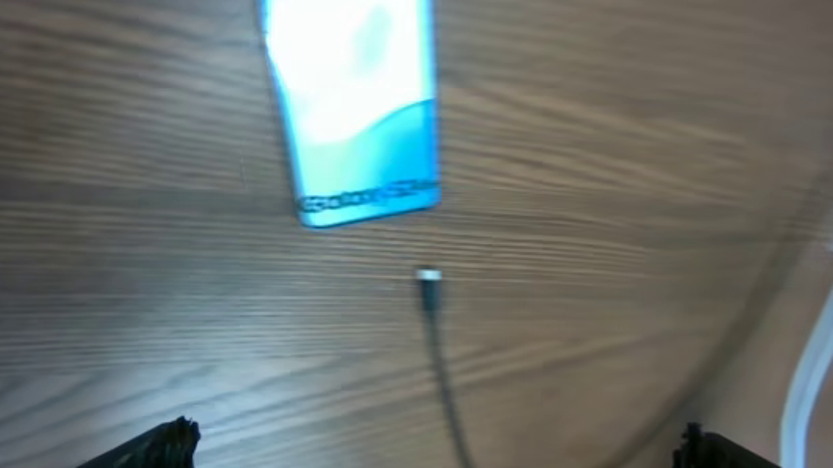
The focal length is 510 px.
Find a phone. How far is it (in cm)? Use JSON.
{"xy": [344, 33], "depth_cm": 23.3}
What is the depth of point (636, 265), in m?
0.39
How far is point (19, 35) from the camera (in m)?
0.19
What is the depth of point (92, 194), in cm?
21.7
